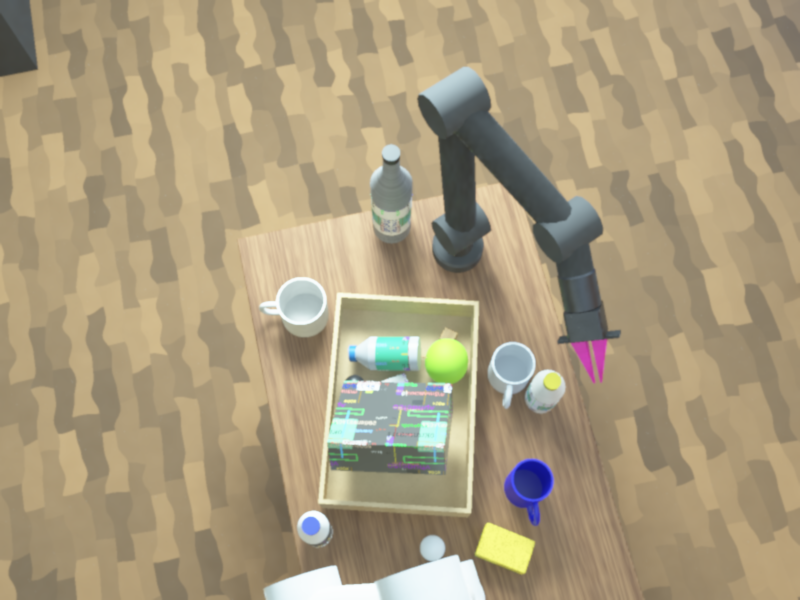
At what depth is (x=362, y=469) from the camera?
1476 mm

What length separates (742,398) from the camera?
2330 mm

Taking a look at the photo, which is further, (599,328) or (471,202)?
(471,202)

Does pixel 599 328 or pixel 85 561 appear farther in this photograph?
pixel 85 561

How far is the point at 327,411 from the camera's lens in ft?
5.184

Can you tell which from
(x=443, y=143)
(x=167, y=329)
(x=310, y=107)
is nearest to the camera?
(x=443, y=143)

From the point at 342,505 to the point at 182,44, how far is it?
1676 mm

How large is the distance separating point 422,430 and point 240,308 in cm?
106.5

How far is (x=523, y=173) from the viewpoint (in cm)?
135.6

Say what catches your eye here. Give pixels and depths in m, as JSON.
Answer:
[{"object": "box", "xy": [391, 428], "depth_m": 1.471}, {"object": "bottle", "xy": [391, 198], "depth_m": 1.581}]

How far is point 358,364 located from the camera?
1.682m

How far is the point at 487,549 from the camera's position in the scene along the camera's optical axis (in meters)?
1.539

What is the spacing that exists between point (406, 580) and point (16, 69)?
2224mm

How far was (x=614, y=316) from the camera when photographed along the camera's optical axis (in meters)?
2.400

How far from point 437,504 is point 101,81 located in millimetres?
1714

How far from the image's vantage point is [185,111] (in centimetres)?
259.5

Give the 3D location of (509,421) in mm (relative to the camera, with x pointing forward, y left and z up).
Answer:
(1652, -201, -223)

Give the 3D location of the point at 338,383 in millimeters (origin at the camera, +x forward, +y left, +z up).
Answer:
(1670, 114, -155)
